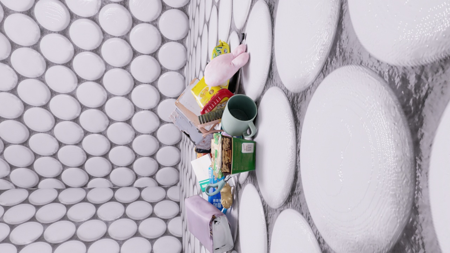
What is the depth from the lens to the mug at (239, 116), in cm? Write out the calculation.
Edge pixels: (238, 94), (238, 136)
Physical span parallel to the image plane ≈ 11.7 cm
Span in the image = 136 - 94 = 42 px
Focal length ≈ 320 px
Distance from the camera = focal length · physical span / span in the image = 320 · 11.7 / 42 = 89.1 cm
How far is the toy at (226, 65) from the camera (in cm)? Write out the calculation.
Edge pixels: (204, 82), (246, 47)
Physical span parallel to the image plane ≈ 16.4 cm
Span in the image = √((246 - 204)² + (82 - 47)²) = 55 px
Distance from the camera = focal length · physical span / span in the image = 320 · 16.4 / 55 = 95.4 cm
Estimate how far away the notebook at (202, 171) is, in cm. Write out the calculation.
Edge pixels: (192, 160), (204, 191)
Physical span parallel to the image plane ≈ 14.1 cm
Span in the image = √((204 - 192)² + (191 - 160)²) = 33 px
Distance from the camera = focal length · physical span / span in the image = 320 · 14.1 / 33 = 136.7 cm
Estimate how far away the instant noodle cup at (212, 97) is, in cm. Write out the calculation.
Edge pixels: (202, 76), (202, 124)
Physical span parallel to the image plane ≈ 15.3 cm
Span in the image = 124 - 76 = 48 px
Distance from the camera = focal length · physical span / span in the image = 320 · 15.3 / 48 = 102.0 cm
